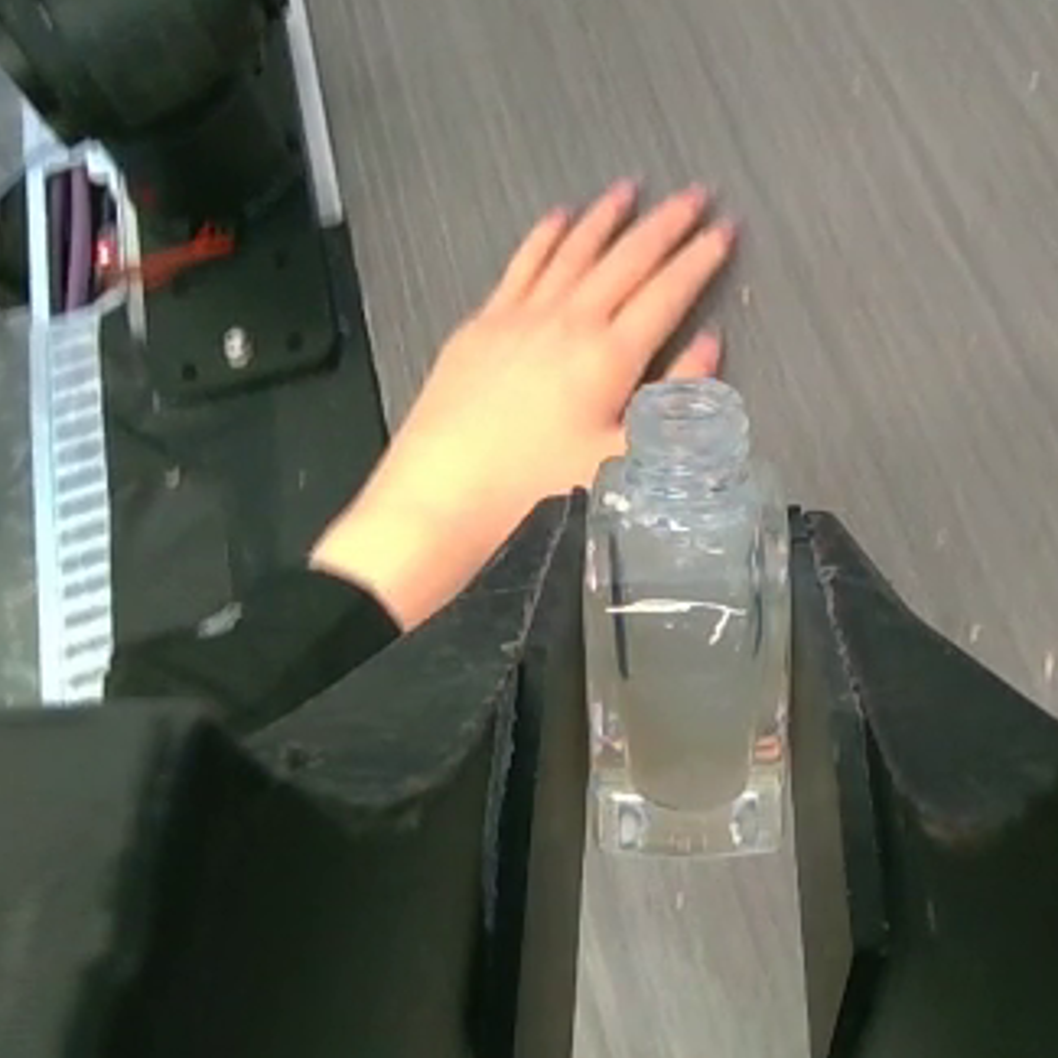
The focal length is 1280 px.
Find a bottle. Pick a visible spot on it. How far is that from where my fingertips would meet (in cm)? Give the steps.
Where the fingertips would meet: at (697, 537), depth ≈ 14.9 cm
Bottle: at (685, 515), depth ≈ 12.5 cm
Forward = object depth - fingertip depth = 12.5 - 14.9 = -2.4 cm
Right of the fingertips ≈ -0.1 cm
Down from the fingertips ≈ -0.5 cm
Straight-line distance = √(forward² + right² + down²) = √((-2.4)² + (-0.1)² + (-0.5)²) = 2.5 cm
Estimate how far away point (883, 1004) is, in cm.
6.3
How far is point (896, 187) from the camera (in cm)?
50.4
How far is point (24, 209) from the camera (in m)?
0.53
